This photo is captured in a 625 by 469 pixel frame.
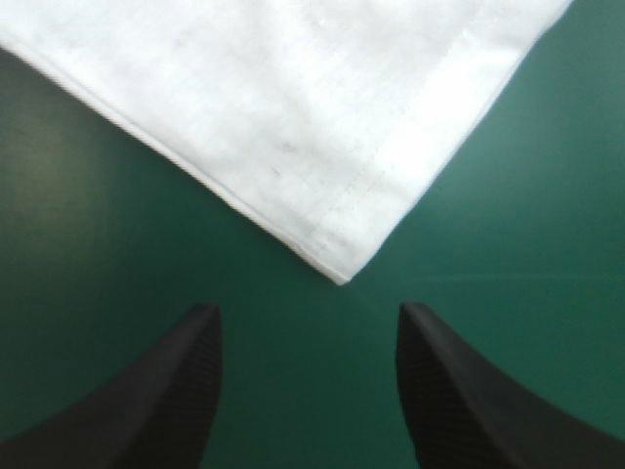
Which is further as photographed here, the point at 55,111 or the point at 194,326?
the point at 55,111

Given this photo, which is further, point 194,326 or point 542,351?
point 542,351

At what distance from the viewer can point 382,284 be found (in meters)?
0.179

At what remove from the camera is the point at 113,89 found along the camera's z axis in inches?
6.16

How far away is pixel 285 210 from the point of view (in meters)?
0.168

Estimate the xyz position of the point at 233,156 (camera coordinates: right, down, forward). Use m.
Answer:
(-0.025, -0.018, 0.165)

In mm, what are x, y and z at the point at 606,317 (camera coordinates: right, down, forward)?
(115, 41, 187)

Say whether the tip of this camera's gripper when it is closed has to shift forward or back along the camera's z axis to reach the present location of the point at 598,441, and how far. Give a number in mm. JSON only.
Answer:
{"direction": "back", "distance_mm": 55}

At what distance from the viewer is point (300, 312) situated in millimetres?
180

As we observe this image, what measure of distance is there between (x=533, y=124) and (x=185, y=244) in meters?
0.129

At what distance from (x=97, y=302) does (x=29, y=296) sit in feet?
0.074

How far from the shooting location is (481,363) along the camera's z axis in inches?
3.46

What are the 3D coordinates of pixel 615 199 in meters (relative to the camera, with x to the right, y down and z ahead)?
(0.112, -0.004, 0.177)

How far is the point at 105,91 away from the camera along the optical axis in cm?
15.6

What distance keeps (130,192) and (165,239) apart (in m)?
0.020

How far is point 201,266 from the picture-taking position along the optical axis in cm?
17.4

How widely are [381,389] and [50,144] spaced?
0.148 m

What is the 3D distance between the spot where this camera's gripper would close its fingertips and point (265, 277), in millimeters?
59

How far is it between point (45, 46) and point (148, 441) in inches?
5.20

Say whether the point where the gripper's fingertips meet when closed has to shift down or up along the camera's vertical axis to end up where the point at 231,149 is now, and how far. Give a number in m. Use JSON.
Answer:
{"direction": "up", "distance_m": 0.052}

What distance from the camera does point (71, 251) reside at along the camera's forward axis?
169mm

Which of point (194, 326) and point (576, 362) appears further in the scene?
point (576, 362)

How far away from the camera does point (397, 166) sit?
168 mm

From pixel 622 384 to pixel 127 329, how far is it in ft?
0.635

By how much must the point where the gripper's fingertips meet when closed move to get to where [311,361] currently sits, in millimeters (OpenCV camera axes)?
(-1, 26, 64)
